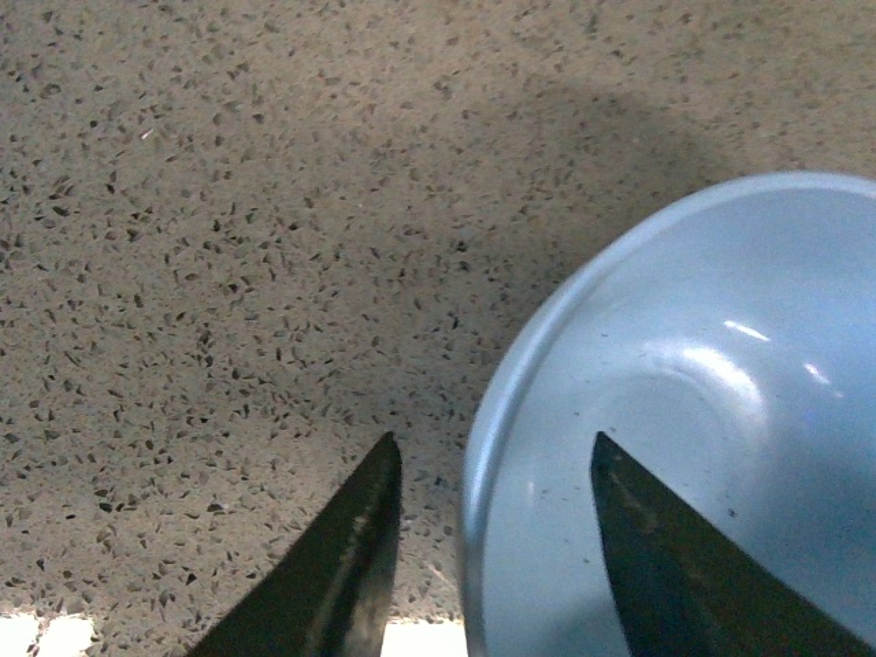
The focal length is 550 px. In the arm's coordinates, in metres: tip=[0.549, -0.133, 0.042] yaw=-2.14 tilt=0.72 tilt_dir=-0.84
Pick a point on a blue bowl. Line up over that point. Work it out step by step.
Blue bowl: at (711, 398)
Spot straight below the gripper: (438, 444)
Error right in the picture ≈ 0.072 m
Error up in the picture ≈ 0.013 m
Picture right, in the arm's axes = (cos(yaw), sin(yaw)) = (cos(-2.14), sin(-2.14)) = (-0.539, -0.842)
Picture up, in the arm's axes = (-sin(yaw), cos(yaw)) = (0.842, -0.539)
Move = error right * picture right + error up * picture up = 0.072 * (-0.539, -0.842) + 0.013 * (0.842, -0.539) = (-0.028, -0.068) m
Target = tip + move = (0.549, -0.133) + (-0.028, -0.068) = (0.521, -0.201) m
Length of the move = sqrt((-0.028)^2 + (-0.068)^2) = 0.074 m
Lined up already (within 0.02 m)? 0.074 >= 0.02, so no
